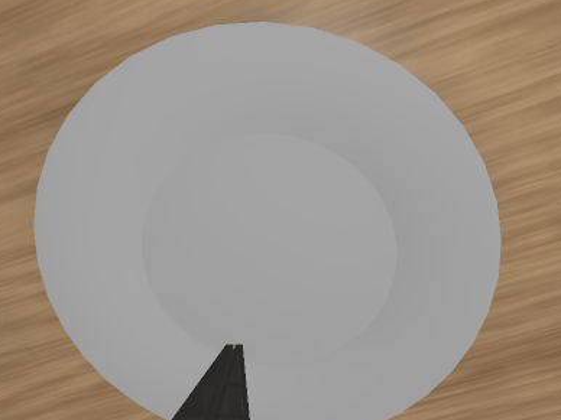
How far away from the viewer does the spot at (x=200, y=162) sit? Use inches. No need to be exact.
10 in
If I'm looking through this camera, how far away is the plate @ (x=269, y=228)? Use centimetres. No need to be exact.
26 cm
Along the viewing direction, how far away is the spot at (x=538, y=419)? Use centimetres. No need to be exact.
30 cm
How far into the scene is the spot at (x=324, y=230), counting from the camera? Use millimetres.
261 mm
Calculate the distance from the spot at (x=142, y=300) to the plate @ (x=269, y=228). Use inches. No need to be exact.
3 in
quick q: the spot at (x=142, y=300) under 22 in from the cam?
yep
